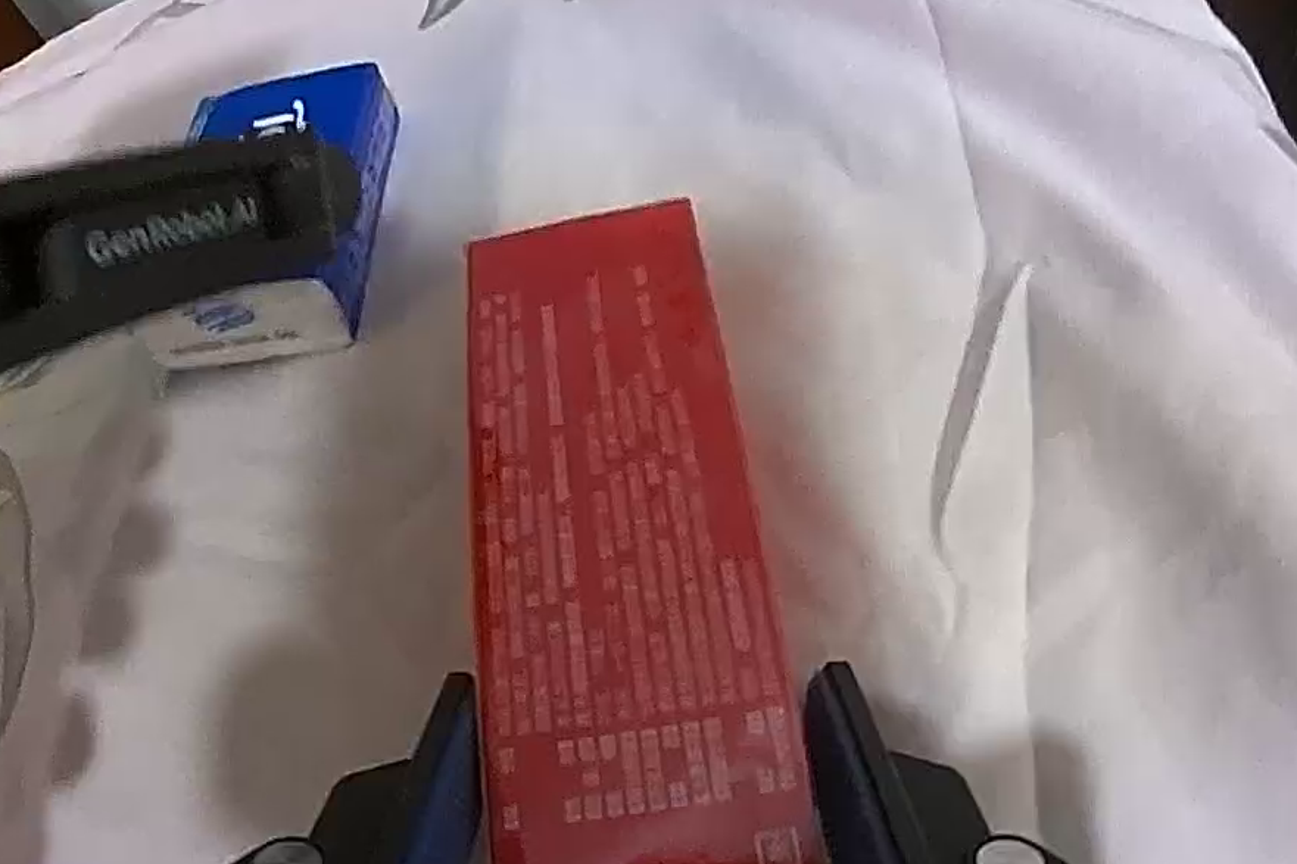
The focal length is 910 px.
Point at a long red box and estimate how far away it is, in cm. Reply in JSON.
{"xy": [645, 652], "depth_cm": 11.2}
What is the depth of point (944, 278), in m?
0.152
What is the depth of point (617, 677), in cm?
11.1
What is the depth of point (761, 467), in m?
0.145
